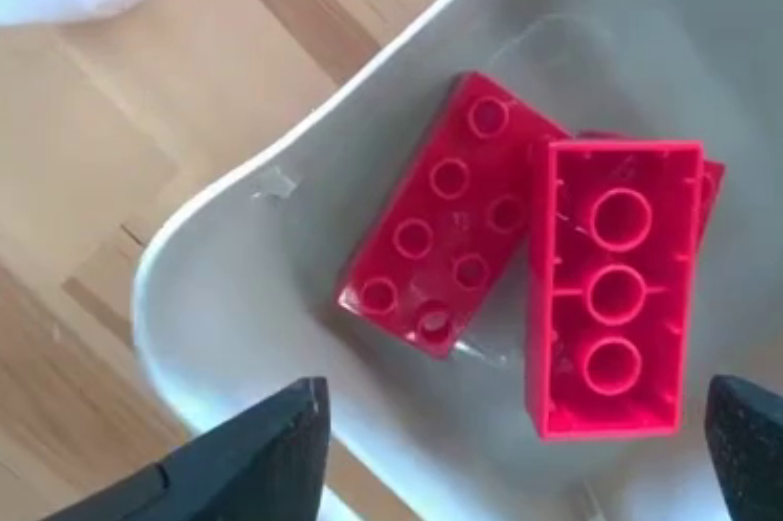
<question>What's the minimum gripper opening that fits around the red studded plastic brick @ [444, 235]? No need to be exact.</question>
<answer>around 3 cm</answer>
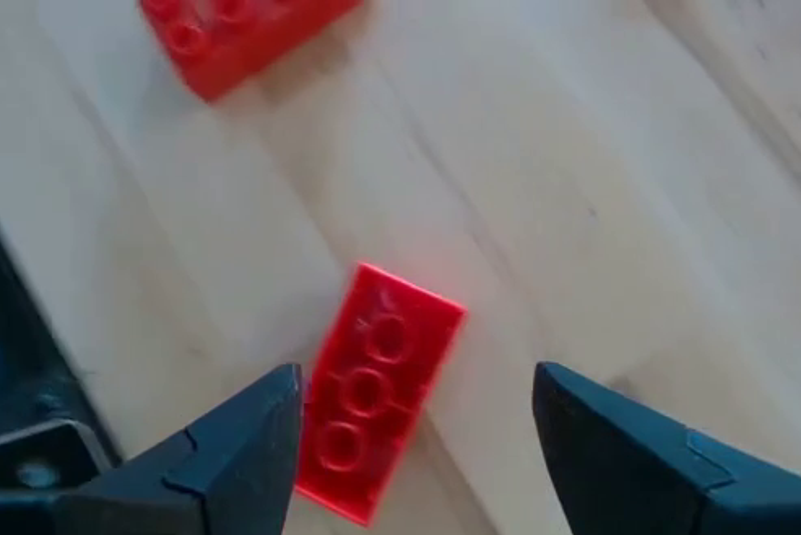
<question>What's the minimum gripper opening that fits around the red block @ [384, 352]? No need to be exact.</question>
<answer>around 3 cm</answer>
